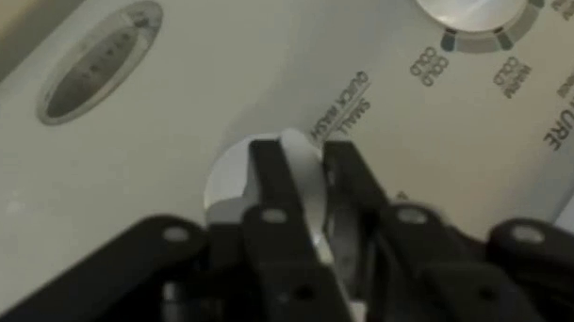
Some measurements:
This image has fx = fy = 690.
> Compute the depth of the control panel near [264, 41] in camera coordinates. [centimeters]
20.6 cm
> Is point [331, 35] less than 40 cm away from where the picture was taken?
Yes
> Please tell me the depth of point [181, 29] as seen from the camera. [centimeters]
20.3 cm
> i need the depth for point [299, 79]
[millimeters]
205 mm
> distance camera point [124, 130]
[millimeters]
192 mm
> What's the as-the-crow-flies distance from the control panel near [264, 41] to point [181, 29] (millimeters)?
25 mm
